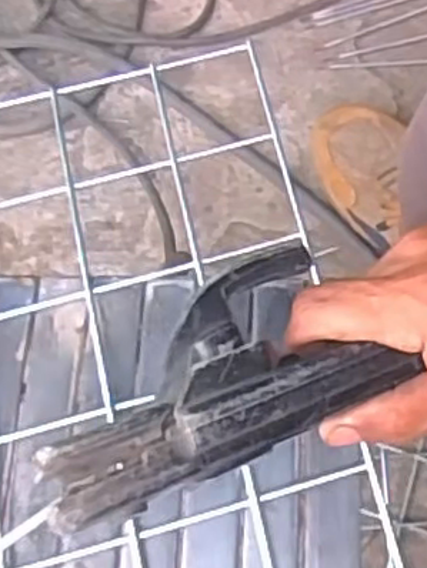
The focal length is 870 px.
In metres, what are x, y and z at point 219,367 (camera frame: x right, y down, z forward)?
(0.002, 0.028, 0.305)

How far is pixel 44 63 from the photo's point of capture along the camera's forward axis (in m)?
0.917

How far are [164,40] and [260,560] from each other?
630 millimetres

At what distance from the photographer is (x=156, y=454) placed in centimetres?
28.9

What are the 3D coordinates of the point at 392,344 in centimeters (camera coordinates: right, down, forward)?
(6.6, 2.2, 31.9)

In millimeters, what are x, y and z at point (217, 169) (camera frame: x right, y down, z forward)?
(4, -114, 860)

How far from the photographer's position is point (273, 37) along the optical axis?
2.938 feet

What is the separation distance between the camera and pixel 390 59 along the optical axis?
34.55 inches

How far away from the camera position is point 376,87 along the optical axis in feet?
2.853

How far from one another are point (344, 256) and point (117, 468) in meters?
0.562

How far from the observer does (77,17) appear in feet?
3.022

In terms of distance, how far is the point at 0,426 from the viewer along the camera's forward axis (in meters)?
0.415

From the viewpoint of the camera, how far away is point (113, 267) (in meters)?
0.844

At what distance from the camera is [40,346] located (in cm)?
42.3

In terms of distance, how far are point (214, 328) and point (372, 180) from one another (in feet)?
1.595

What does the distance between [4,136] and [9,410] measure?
1.742 ft

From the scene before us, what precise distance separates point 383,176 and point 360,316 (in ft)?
1.535
